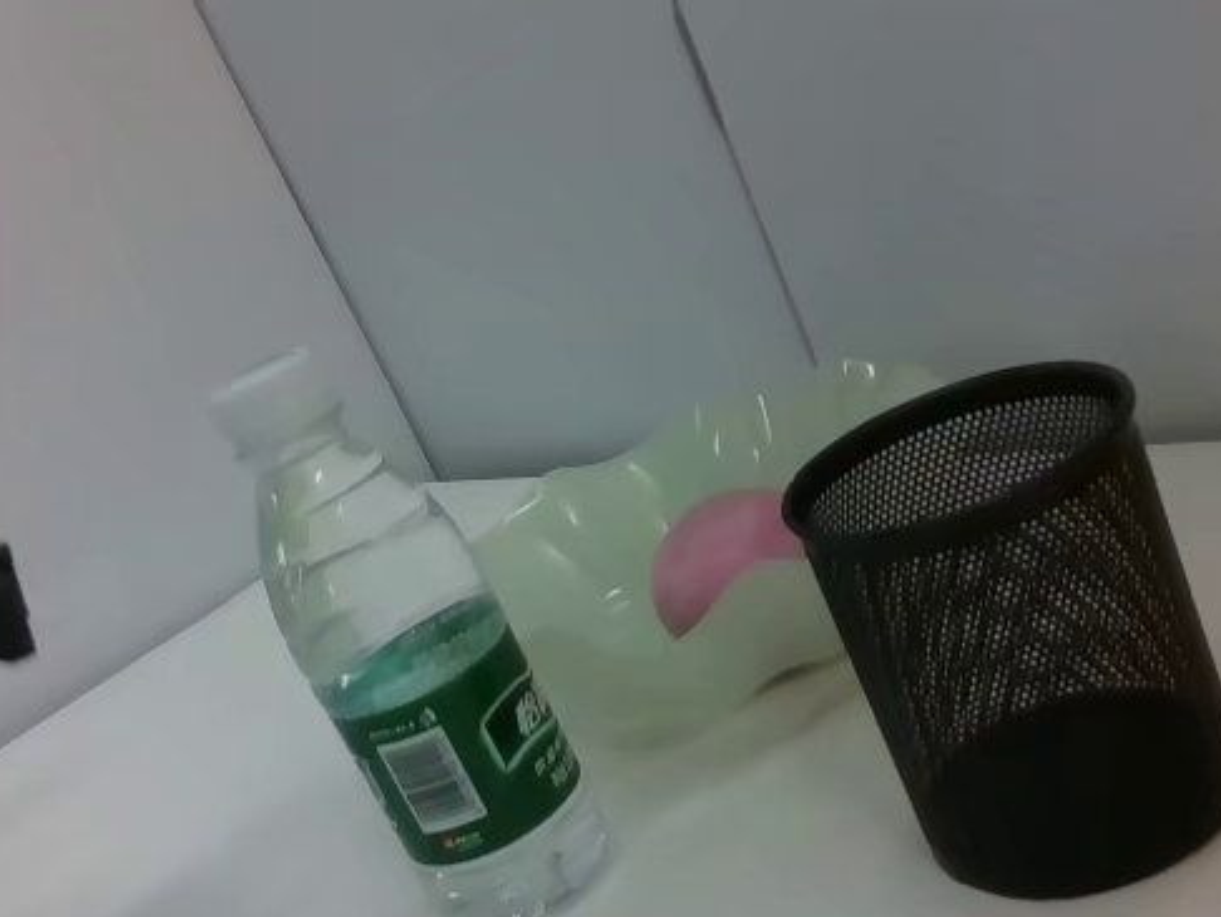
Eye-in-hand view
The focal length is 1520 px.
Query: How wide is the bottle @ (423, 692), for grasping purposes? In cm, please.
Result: About 5.8 cm, judging by the image.
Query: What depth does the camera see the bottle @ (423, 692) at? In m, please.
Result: I'd estimate 0.421 m.
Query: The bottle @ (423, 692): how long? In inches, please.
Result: Estimated 7.0 in.
